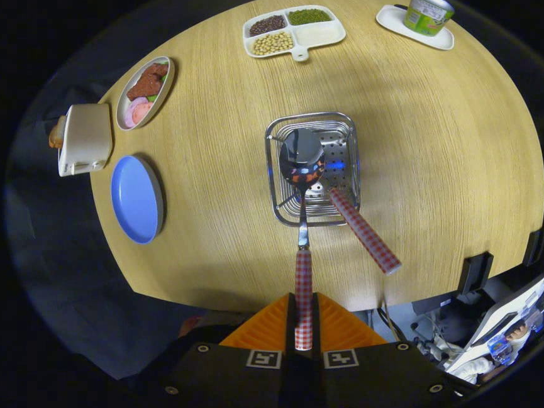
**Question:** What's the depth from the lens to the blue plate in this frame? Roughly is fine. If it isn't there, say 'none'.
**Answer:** 15 inches.

